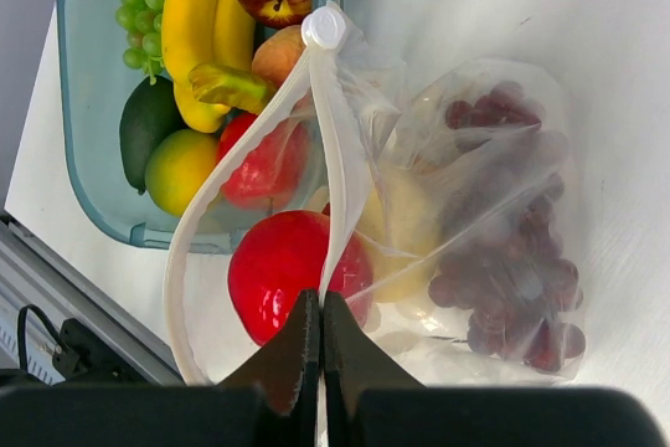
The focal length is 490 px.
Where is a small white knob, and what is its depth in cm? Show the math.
Pixel: (324, 27)
Edges: (303, 23), (346, 32)
Size in pixels = sqrt((346 - 303)^2 + (32 - 23)^2) = 44 px
Real size ≈ 1.7 cm
Distance from the camera = focal length * real size / size in pixels = 490 * 1.7 / 44 = 18.9 cm
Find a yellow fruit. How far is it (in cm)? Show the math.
Pixel: (180, 164)
Edges: (155, 201), (202, 134)
Size in pixels = sqrt((202 - 155)^2 + (201 - 134)^2) = 82 px
Real size ≈ 6.7 cm
Distance from the camera = focal length * real size / size in pixels = 490 * 6.7 / 82 = 40.0 cm
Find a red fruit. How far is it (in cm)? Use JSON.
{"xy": [277, 262], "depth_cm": 23.0}
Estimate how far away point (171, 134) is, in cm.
39.8
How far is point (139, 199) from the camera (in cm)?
43.1
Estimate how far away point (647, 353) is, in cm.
31.4
